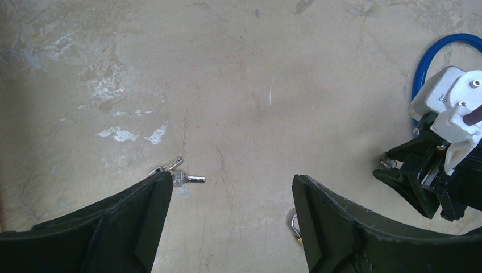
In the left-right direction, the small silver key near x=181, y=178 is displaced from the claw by 64 millimetres to the left.
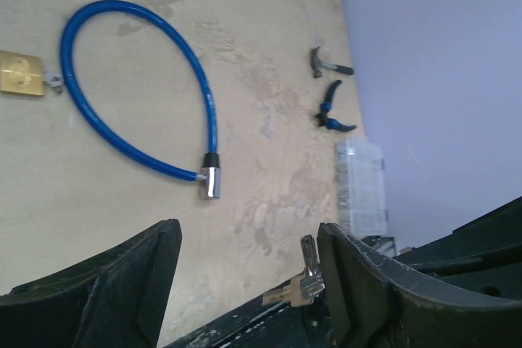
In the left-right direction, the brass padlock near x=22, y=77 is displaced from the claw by 211 millimetres to the left.
